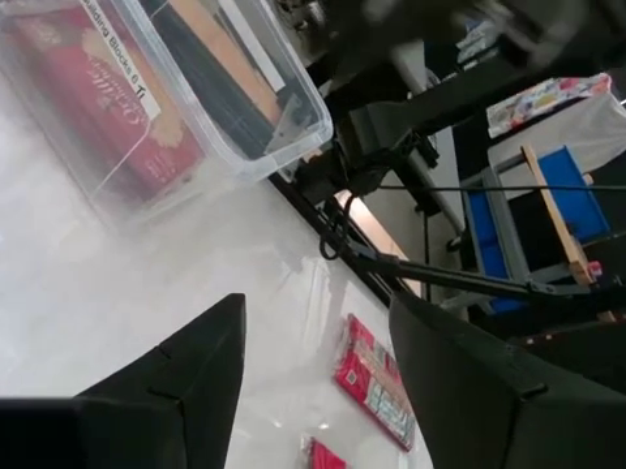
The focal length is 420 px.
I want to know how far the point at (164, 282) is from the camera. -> Depth: 354 millimetres.
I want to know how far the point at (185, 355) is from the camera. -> Depth: 69 millimetres.
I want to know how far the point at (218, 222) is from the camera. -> Depth: 437 millimetres.
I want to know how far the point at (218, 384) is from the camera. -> Depth: 74 millimetres.
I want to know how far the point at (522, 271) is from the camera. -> Depth: 2641 millimetres.
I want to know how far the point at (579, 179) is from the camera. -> Depth: 3001 millimetres.
